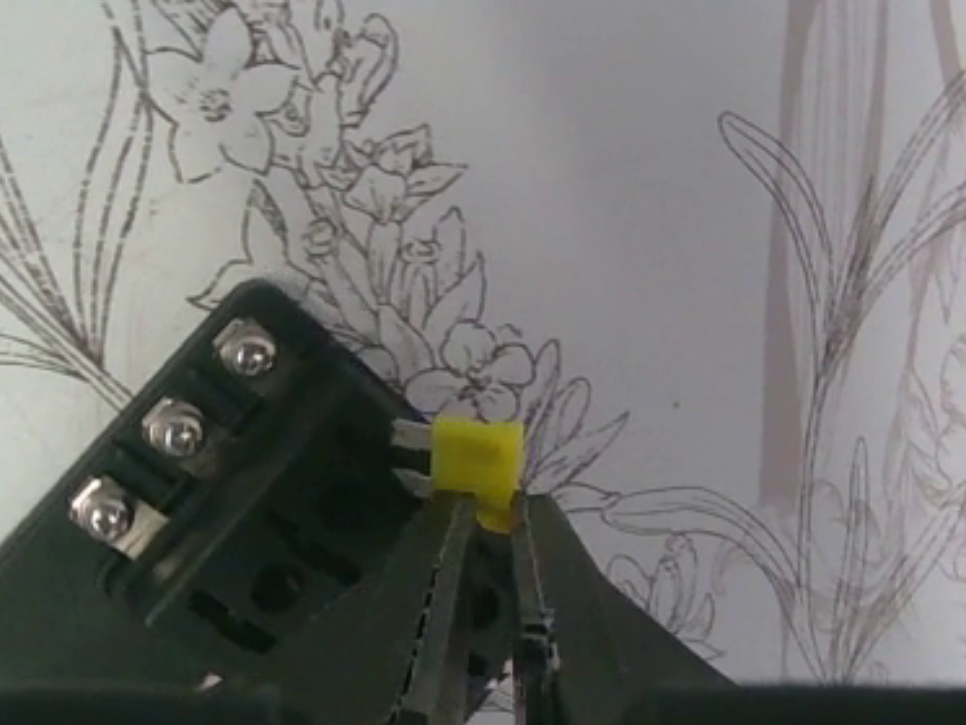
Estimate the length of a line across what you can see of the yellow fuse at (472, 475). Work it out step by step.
True size ≈ 1.2 cm
Edge pixels: (431, 475), (519, 475)
Size in pixels = 519 - 431 = 88 px
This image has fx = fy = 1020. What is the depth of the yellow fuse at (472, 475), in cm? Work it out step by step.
Depth = focal length × true size / size in pixels = 1020 × 1.2 / 88 = 13.9 cm
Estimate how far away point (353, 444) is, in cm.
14.6
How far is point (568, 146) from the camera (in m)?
0.172
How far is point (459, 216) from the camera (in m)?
0.166
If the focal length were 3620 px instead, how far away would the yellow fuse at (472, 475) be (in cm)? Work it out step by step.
Depth = focal length × true size / size in pixels = 3620 × 1.2 / 88 = 49.4 cm
